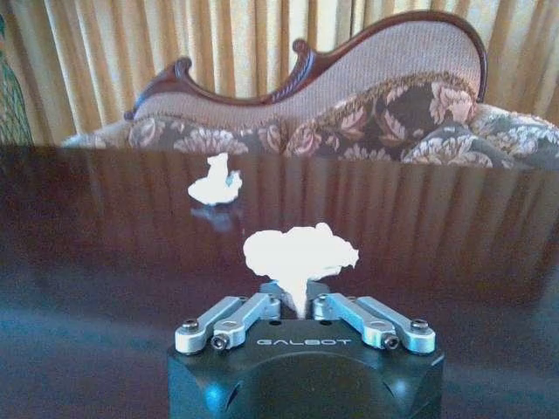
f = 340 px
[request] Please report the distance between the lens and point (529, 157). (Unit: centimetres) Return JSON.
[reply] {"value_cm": 89.7}
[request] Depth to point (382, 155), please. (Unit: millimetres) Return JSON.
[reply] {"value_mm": 1326}
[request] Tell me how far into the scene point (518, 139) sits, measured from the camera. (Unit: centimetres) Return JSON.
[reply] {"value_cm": 100.7}
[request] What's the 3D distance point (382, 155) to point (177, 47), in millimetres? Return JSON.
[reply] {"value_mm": 1510}
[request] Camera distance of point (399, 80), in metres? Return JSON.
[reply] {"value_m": 1.281}
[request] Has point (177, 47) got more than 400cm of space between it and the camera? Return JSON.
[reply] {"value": false}
